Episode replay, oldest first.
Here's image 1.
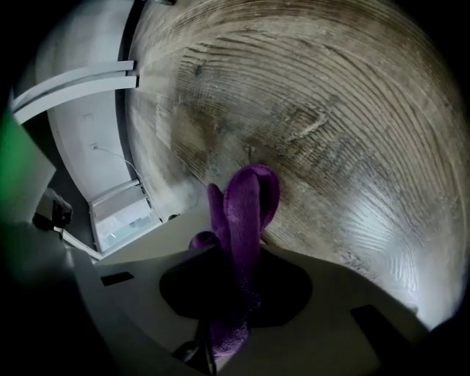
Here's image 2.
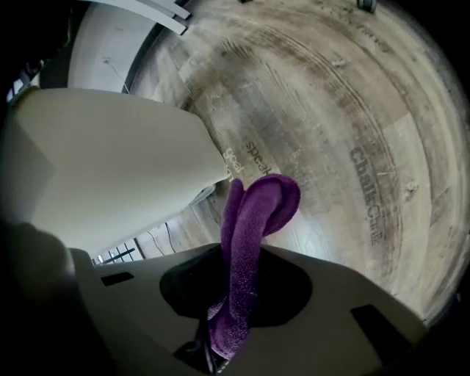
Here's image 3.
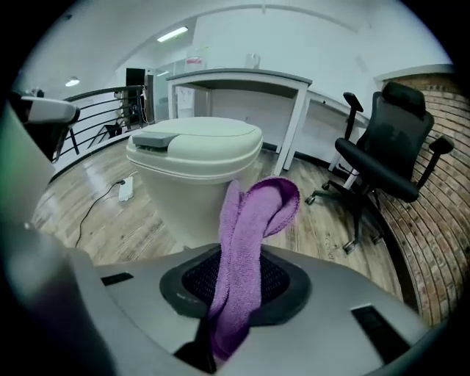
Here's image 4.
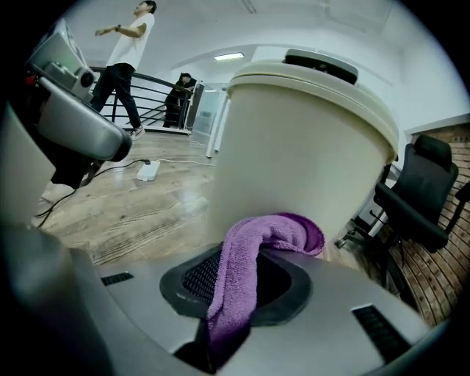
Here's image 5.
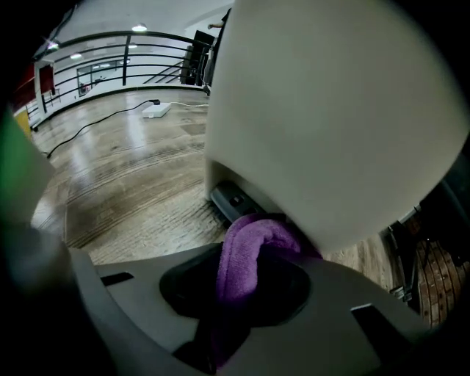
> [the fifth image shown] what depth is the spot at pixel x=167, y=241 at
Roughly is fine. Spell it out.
Twelve centimetres
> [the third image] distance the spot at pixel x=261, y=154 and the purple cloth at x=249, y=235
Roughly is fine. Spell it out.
One hundred thirty-two centimetres
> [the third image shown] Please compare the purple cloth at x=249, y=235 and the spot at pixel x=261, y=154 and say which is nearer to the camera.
The purple cloth at x=249, y=235
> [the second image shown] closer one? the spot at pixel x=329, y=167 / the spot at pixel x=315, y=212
The spot at pixel x=329, y=167
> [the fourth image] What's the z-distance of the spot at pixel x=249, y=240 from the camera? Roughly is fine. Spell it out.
Eight centimetres
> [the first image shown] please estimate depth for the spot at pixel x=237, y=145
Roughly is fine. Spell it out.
Eleven centimetres
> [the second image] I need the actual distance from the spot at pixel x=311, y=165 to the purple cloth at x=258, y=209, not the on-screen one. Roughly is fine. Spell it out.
Fourteen centimetres
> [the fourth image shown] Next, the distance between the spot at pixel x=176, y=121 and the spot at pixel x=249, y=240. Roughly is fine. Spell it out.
Two hundred ninety-eight centimetres
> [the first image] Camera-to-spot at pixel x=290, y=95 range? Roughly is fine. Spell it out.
Six centimetres
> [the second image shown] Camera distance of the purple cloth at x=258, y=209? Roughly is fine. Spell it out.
Nine centimetres
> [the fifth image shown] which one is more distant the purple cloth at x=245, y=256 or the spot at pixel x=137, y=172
The spot at pixel x=137, y=172
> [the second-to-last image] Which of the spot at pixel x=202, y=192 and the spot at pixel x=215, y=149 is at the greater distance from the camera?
The spot at pixel x=215, y=149
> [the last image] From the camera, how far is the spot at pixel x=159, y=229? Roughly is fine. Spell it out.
Thirteen centimetres
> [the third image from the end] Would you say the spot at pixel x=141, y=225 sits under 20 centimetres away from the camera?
No
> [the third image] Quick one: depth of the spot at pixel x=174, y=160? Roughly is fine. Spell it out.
Eleven centimetres
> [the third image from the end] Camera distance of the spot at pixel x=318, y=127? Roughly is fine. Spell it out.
One hundred ten centimetres
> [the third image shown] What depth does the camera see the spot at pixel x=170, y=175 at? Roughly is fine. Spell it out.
Twelve centimetres
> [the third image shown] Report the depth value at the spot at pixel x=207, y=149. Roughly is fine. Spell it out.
Eleven centimetres
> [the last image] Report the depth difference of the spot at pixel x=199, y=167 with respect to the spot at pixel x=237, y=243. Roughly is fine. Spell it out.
Fifteen centimetres
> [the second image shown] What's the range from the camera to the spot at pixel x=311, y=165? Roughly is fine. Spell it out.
Sixteen centimetres
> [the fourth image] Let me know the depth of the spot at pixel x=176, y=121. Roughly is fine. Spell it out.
Two hundred seventeen centimetres
